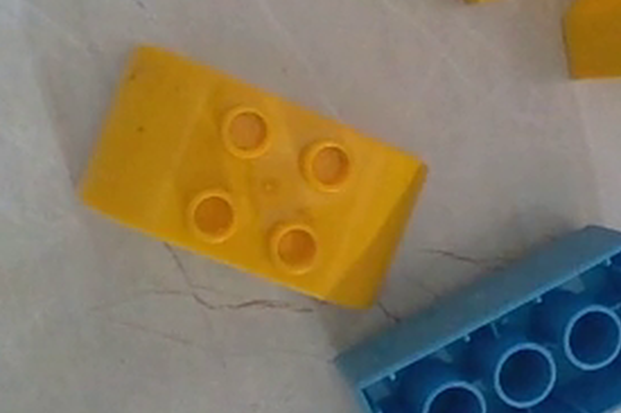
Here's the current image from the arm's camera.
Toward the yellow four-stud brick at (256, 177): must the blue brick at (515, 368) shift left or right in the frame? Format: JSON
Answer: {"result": "left"}
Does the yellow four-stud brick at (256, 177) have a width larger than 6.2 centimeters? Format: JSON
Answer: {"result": false}
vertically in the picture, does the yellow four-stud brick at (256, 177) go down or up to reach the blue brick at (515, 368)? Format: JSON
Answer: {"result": "down"}
